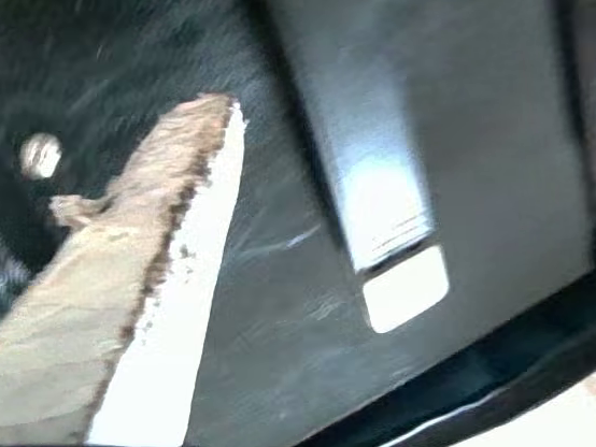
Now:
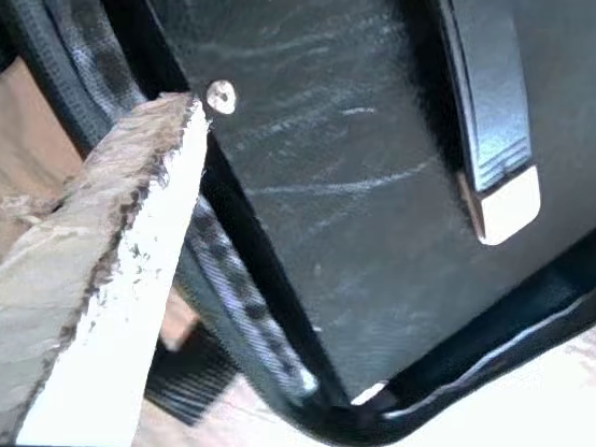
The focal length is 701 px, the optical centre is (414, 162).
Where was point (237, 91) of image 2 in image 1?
[60, 150]
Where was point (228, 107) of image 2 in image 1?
[48, 167]
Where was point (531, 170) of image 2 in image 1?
[434, 248]
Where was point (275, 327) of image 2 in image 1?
hidden
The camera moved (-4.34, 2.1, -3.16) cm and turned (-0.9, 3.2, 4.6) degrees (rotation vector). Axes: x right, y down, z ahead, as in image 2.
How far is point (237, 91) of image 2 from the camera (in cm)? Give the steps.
Same point in image 1: (60, 150)
Lens distortion: small
With the camera's turn undone = (60, 150) rotated by (0.9, -3.2, -4.6) degrees = (9, 169)
Parallax in x = 9 − 237 = -228 px
Pixels from centre = 9 − 414 = -405 px
Depth = (focal length × move right − pixels from centre × move ahead) ÷ parallax = (701 × (-4.34) − (-405) × (-3.16)) ÷ (-228) = (-3042.34 − 1279.8) ÷ (-228) = -4322.14 ÷ (-228) = 19.0 cm
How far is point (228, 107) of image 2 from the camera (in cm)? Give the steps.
Same point in image 1: (48, 167)
Lens distortion: small
With the camera's turn undone = (48, 167) rotated by (0.9, -3.2, -4.6) degrees = (-2, 188)
Parallax in x = -2 − 228 = -230 px
Pixels from centre = -2 − 414 = -416 px
Depth = (focal length × move right − pixels from centre × move ahead) ÷ parallax = (701 × (-4.34) − (-416) × (-3.16)) ÷ (-230) = (-3042.34 − 1314.56) ÷ (-230) = -4356.9 ÷ (-230) = 18.9 cm
